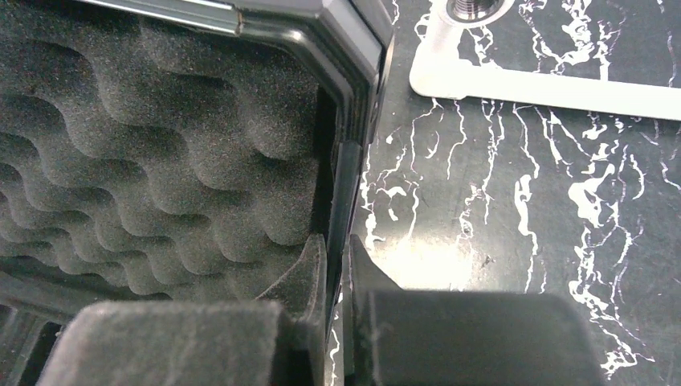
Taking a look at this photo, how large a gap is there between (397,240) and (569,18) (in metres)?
0.280

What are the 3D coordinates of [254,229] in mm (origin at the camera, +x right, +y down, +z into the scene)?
(-34, 13, 137)

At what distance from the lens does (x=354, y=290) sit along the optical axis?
3.31 inches

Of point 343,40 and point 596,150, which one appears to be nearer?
point 343,40

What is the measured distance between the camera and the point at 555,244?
0.285 metres

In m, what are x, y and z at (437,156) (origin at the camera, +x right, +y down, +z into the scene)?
(0.085, -0.035, 0.307)

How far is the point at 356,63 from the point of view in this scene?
7.9 centimetres

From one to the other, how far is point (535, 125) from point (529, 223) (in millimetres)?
91

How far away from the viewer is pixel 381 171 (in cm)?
30.5

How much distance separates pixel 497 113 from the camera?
31.5cm

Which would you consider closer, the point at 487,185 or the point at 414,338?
the point at 414,338

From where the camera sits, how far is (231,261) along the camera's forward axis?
15.2cm

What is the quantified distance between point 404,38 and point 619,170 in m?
0.226

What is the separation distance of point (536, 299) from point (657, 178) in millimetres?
365

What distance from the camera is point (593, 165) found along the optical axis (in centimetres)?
30.0

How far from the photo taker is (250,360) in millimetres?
31

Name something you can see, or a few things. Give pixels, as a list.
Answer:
- lid [161,145]

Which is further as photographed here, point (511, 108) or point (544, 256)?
point (511, 108)
